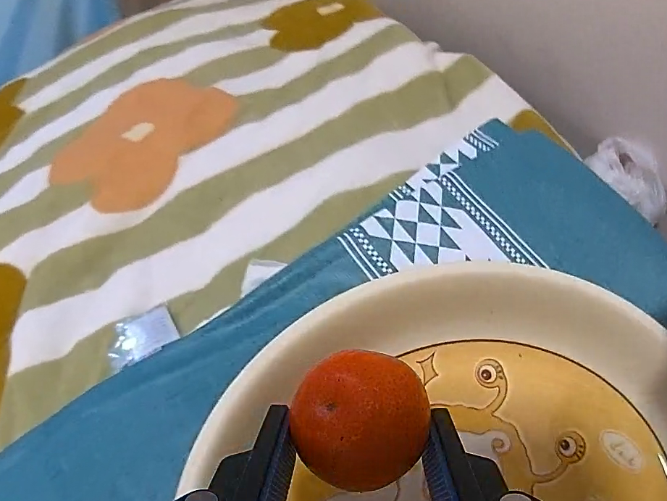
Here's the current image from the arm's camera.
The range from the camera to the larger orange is 4 inches.
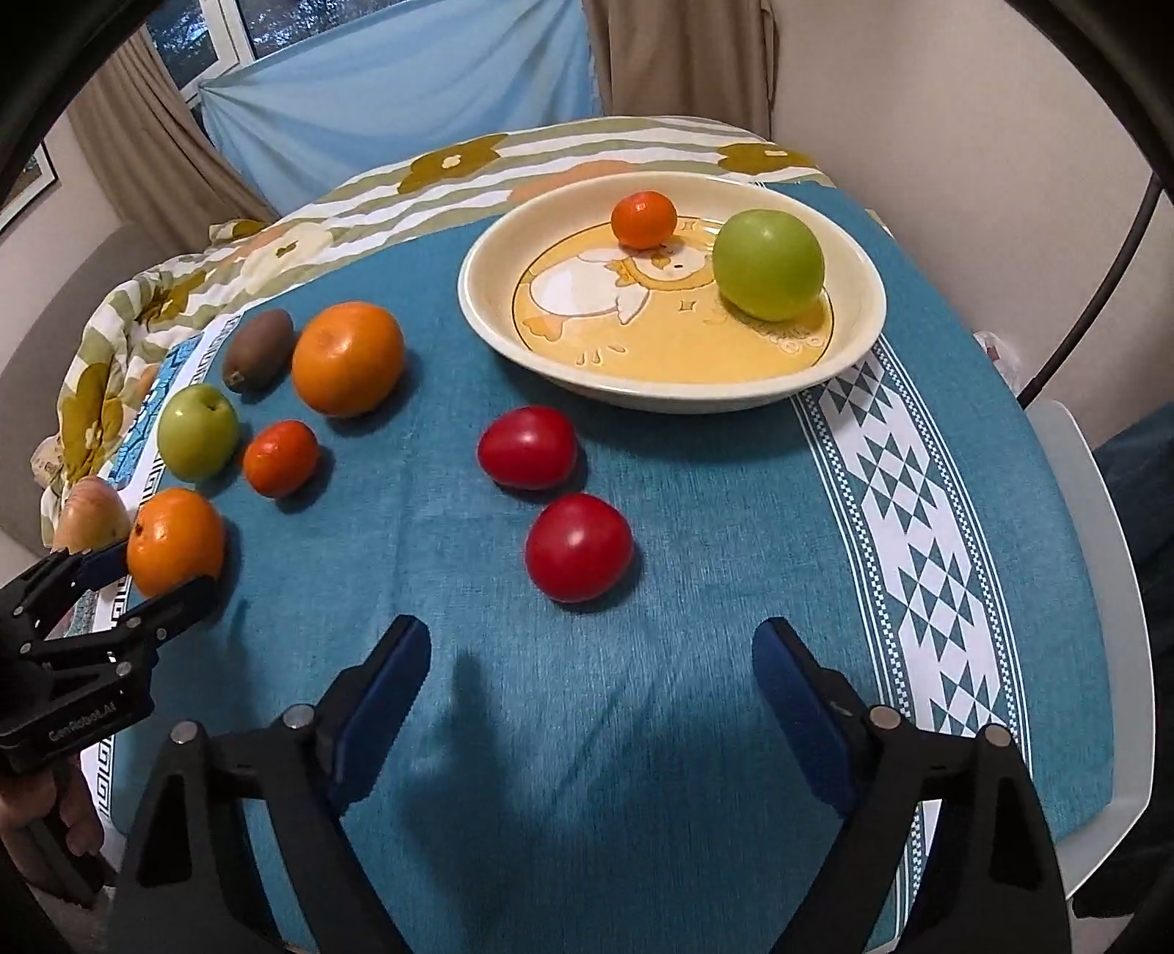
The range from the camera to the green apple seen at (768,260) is 6 inches.
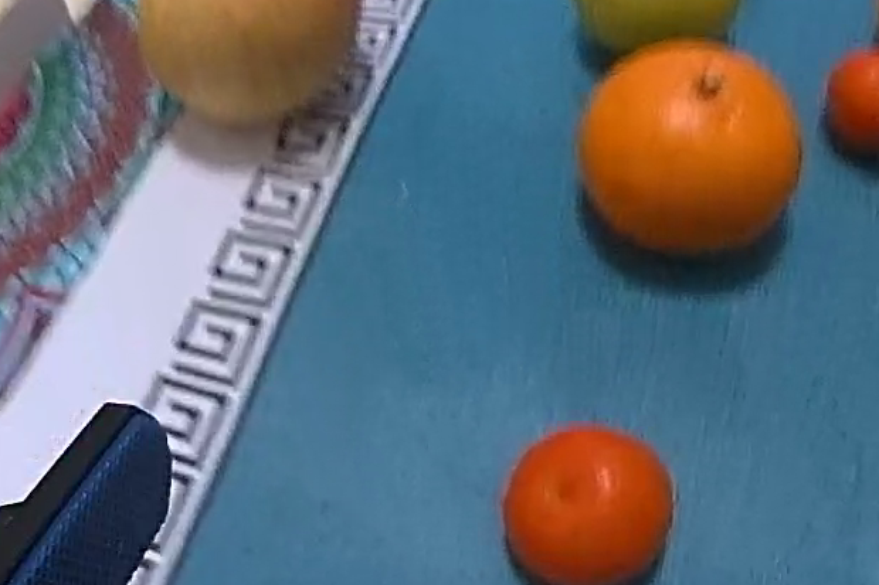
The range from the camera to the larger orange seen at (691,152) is 9 inches.
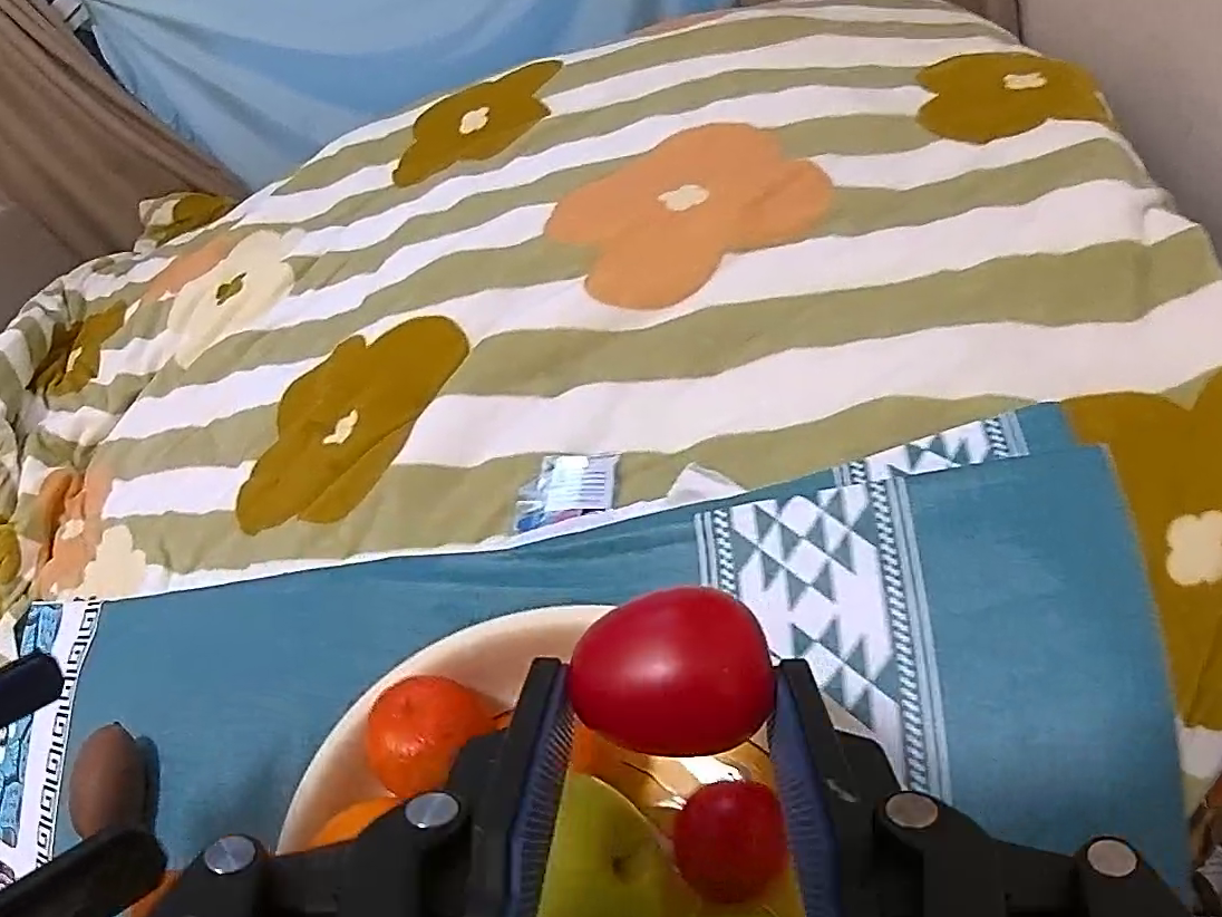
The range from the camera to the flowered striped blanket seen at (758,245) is 23 inches.
